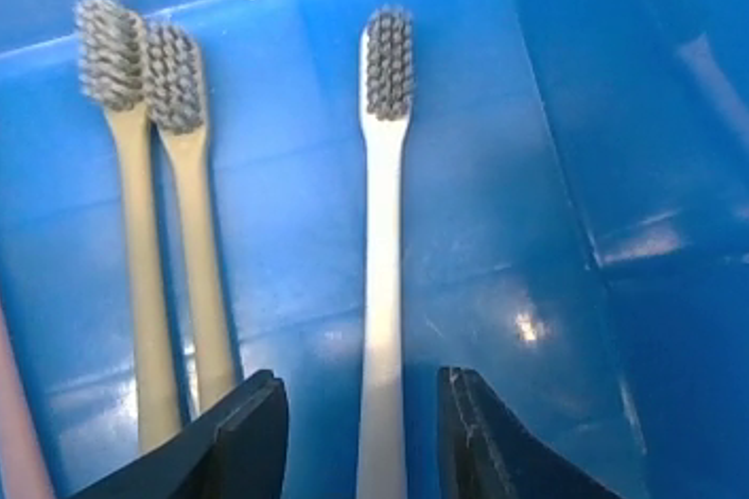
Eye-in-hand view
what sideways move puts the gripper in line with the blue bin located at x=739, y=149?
That's 4.5 cm right.
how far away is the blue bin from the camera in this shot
That's 9.3 cm.
